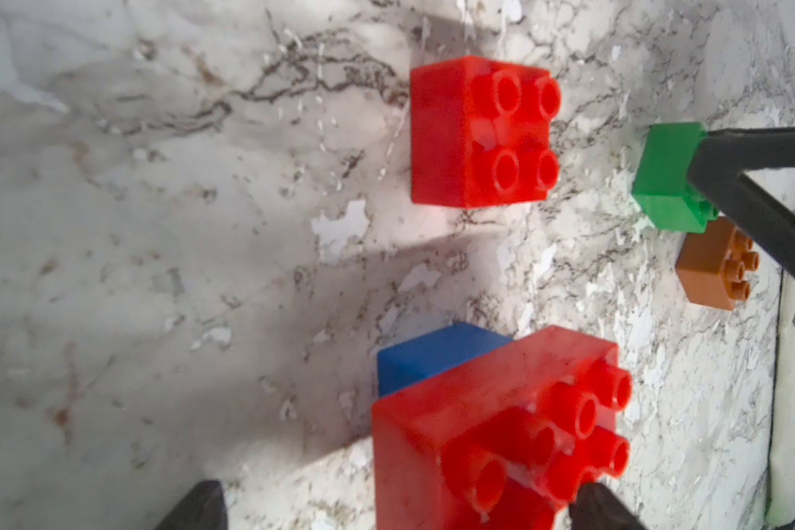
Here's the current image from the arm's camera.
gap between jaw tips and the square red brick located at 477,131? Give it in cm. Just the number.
7.4
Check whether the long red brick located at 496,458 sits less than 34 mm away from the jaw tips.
yes
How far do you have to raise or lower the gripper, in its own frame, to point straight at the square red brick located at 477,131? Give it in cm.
5.7 up
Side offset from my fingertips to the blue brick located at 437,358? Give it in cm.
1.0 right
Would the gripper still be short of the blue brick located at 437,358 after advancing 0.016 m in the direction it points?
yes
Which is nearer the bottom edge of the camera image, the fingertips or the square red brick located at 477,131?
the fingertips
